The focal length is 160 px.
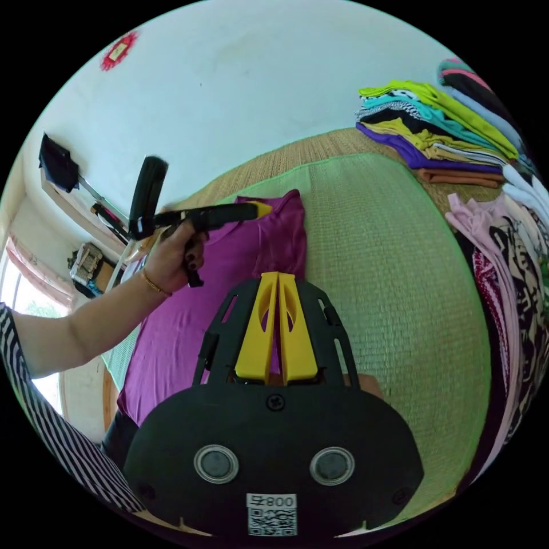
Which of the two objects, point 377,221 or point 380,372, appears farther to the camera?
point 377,221

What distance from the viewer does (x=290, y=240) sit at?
0.334 meters

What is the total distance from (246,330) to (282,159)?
2.488 ft

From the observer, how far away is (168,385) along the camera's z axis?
12.34 inches

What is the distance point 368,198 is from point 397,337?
0.296 meters

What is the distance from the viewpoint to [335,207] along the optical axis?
1.093 feet

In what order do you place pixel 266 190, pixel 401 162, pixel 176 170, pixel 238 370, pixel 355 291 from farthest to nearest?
1. pixel 176 170
2. pixel 266 190
3. pixel 401 162
4. pixel 355 291
5. pixel 238 370

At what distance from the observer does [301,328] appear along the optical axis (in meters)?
0.078

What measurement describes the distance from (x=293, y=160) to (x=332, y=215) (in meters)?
0.416

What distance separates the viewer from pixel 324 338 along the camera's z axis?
73mm

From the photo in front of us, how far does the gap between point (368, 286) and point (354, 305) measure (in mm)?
38

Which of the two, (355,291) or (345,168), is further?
(345,168)

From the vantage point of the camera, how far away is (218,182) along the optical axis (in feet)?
2.740

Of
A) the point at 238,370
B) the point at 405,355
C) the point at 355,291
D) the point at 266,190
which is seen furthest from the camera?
the point at 266,190

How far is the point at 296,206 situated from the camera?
0.373 meters

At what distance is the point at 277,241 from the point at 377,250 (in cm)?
20.6

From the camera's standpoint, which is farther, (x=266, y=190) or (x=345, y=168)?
(x=266, y=190)

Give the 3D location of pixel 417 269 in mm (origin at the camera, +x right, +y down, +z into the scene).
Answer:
(227, -15, 199)

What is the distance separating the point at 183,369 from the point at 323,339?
0.393 m

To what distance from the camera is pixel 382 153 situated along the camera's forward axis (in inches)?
14.01

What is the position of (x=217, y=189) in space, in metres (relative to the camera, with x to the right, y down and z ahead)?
(-0.329, -0.494, 0.776)

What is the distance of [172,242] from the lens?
0.187 meters

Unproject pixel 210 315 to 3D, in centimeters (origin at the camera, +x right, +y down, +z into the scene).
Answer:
(-15.3, 8.4, 35.2)
